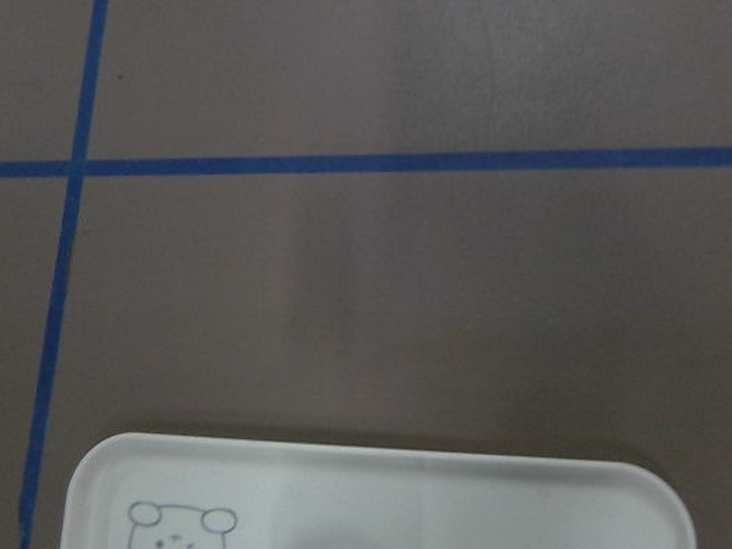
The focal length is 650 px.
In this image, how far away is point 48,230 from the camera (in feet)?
1.284

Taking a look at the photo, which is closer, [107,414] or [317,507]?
[317,507]

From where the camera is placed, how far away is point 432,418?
0.333m

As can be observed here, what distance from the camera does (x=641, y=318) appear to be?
1.057ft

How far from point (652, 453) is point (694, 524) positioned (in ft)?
0.119

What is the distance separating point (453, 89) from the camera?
0.360m

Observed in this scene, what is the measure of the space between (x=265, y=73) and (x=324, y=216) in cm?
9.5

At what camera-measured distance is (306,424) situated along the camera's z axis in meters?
0.344

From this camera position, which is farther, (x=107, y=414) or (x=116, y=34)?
(x=116, y=34)

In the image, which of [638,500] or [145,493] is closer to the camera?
[638,500]

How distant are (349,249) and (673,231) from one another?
168 millimetres

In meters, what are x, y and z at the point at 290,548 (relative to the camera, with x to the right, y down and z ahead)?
(-0.038, 0.140, 0.331)

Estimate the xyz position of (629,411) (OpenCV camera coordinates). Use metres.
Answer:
(0.130, 0.067, 0.316)

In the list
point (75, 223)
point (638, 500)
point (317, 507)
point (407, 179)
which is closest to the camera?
point (638, 500)

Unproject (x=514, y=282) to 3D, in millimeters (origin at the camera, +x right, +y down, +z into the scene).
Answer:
(77, 4, 337)

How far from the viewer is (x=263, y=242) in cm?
36.5

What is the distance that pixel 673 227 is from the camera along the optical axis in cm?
32.6

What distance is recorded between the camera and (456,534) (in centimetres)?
31.8

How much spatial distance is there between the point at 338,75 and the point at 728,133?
211mm

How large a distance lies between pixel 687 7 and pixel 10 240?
0.408 m

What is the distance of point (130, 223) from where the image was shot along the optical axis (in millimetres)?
382

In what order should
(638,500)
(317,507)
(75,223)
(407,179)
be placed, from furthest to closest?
(75,223), (407,179), (317,507), (638,500)

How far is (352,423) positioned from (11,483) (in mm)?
199
